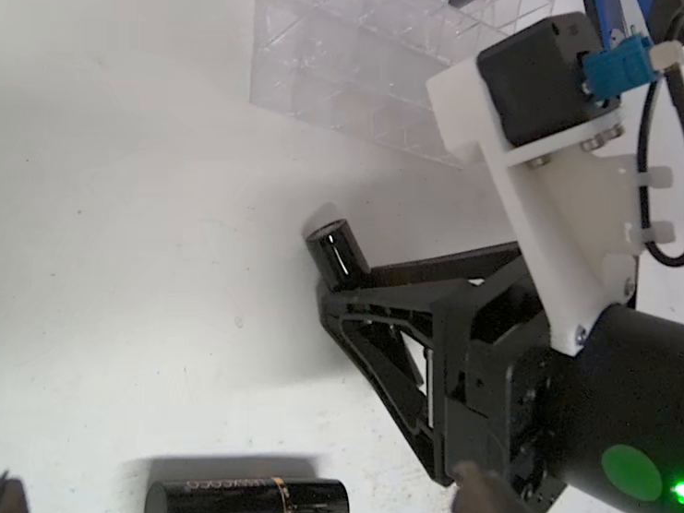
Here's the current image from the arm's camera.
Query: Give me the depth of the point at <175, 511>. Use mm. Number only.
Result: 215
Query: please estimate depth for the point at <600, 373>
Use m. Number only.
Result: 0.205
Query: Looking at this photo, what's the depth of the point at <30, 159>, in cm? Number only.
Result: 20.9
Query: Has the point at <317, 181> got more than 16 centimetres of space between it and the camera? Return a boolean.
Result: True
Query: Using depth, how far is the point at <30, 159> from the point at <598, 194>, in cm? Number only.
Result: 19.1
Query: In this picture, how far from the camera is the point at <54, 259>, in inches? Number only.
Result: 8.3
